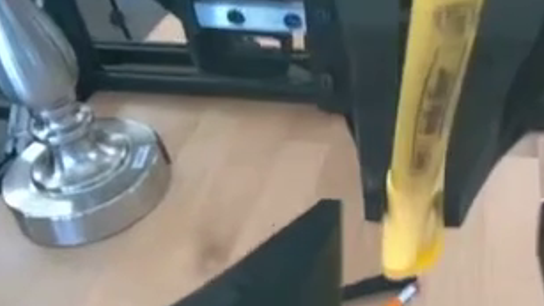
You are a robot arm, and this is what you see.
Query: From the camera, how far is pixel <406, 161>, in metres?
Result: Pixel <406, 161> sits about 0.116 m away.
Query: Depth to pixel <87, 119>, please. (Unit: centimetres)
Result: Somewhere near 50.2 cm.
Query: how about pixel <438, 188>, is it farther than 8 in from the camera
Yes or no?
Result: no
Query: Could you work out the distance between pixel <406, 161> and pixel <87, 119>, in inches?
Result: roughly 16.7 in
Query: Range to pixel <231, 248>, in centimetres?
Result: Roughly 47.2 cm from the viewpoint.
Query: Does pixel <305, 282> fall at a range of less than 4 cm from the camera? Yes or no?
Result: no
